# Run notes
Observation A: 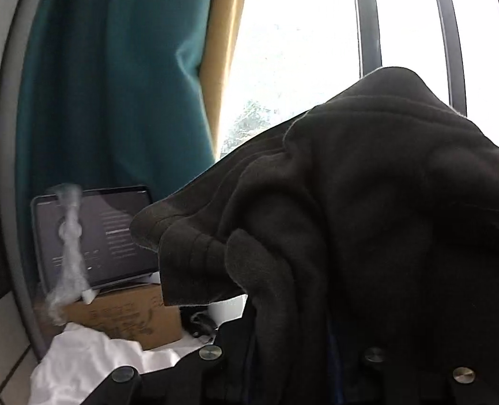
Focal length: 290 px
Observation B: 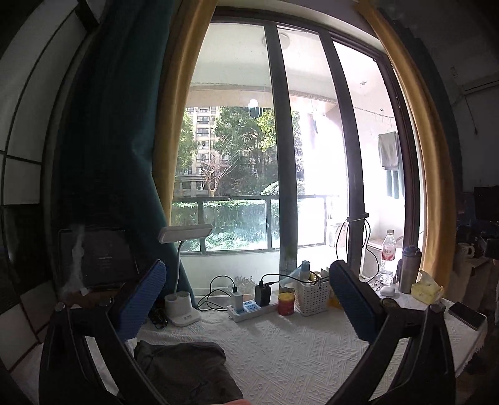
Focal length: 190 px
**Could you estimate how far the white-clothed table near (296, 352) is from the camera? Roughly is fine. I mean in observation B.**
36 cm.

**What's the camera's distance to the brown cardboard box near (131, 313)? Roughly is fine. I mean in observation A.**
44 cm.

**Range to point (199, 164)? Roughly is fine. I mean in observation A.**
52 cm.

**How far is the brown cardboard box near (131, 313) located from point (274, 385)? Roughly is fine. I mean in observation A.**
44 cm.

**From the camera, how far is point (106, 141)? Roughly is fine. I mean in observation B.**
42 cm.

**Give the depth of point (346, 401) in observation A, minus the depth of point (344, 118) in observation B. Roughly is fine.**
-66 cm.

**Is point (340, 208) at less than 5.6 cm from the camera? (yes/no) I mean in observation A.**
No.

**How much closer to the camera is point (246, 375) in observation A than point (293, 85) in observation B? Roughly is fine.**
64 cm.

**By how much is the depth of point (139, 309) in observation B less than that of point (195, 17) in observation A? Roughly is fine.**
36 cm.

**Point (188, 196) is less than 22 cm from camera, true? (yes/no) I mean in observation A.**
Yes.

